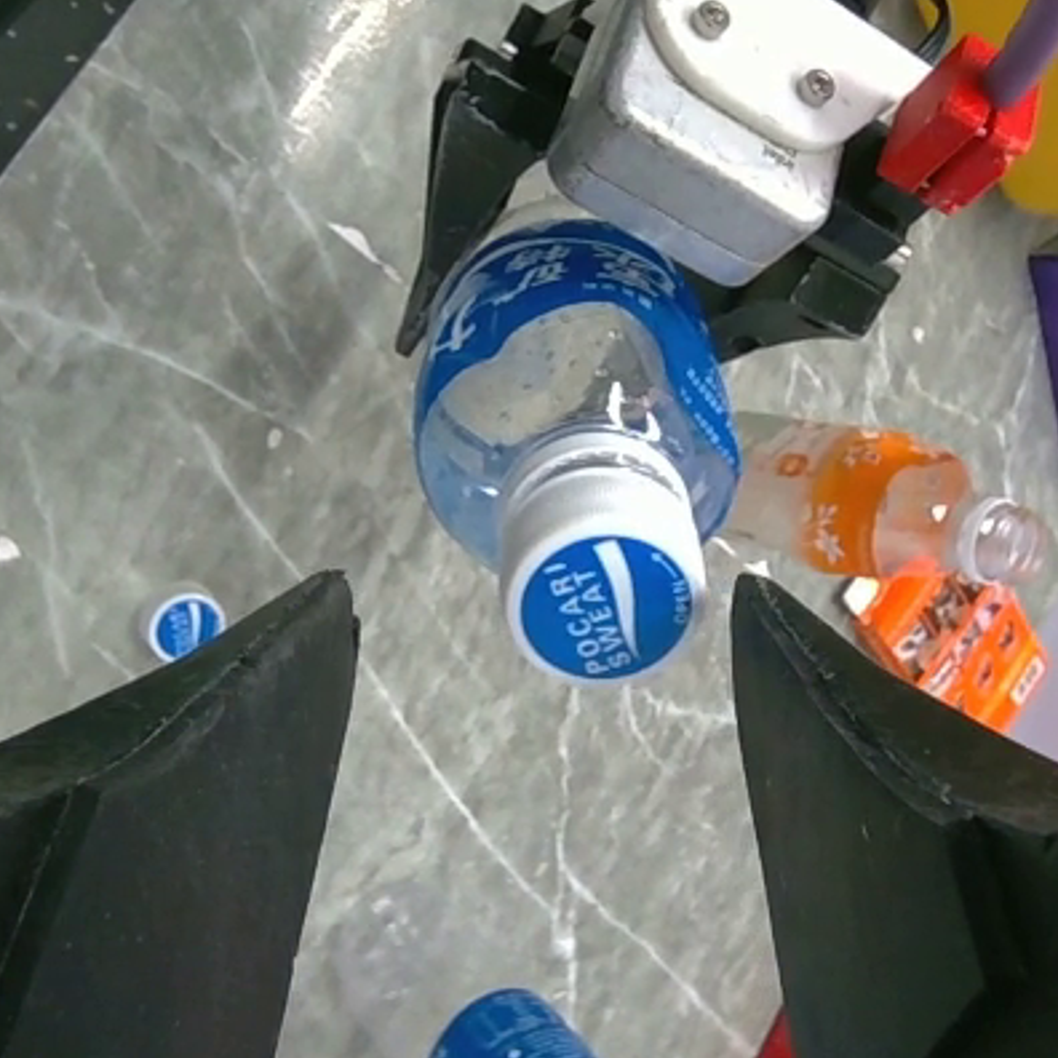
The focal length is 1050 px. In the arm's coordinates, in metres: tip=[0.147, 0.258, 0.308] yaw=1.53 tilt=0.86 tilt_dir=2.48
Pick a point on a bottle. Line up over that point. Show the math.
Bottle: pixel (872, 503)
Going straight down, the gripper lands at: (528, 594)
Offset right in the image ≈ 0.215 m
Offset up in the image ≈ -0.042 m, after correcting for the viewing angle (in raw pixels, the point is above the landing spot)
Image right, in the arm's axes = (cos(yaw), sin(yaw)) = (cos(1.53), sin(1.53)) = (0.041, 0.999)
Image up, in the arm's axes = (-sin(yaw), cos(yaw)) = (-0.999, 0.041)
Move = offset right × image right + offset up × image up = 0.215 × (0.041, 0.999) + (-0.042) × (-0.999, 0.041) = (0.051, 0.213) m
Target = tip + move = (0.147, 0.258) + (0.051, 0.213) = (0.198, 0.471) m
Distance to move = √(0.051² + 0.213²) = 0.219 m
Lined up before the move (within 0.02 m)? 0.219 ≥ 0.02, so no
